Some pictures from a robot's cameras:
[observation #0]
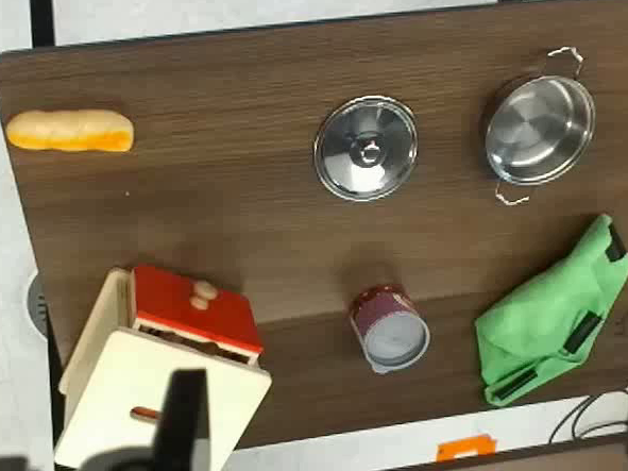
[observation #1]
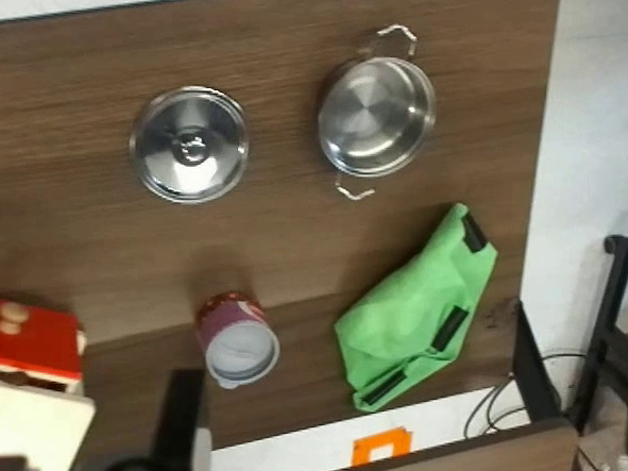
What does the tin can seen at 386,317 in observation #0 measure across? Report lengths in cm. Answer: About 6.6 cm.
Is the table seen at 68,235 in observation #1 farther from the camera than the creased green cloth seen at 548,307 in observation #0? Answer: No.
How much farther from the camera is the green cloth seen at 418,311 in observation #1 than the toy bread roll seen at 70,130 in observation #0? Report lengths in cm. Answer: 11.1 cm.
